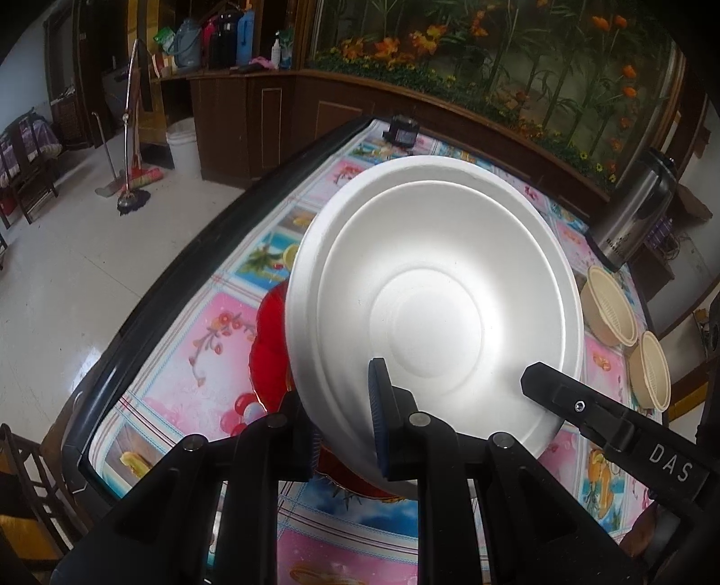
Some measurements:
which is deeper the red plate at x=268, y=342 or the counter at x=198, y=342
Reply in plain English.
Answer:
Probably the counter.
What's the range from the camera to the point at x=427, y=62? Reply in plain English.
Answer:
Estimated at 34.5 inches.
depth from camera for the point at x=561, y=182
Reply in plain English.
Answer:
37.7 inches.
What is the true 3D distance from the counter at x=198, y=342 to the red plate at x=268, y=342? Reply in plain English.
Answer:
It comes to 3.2 inches.
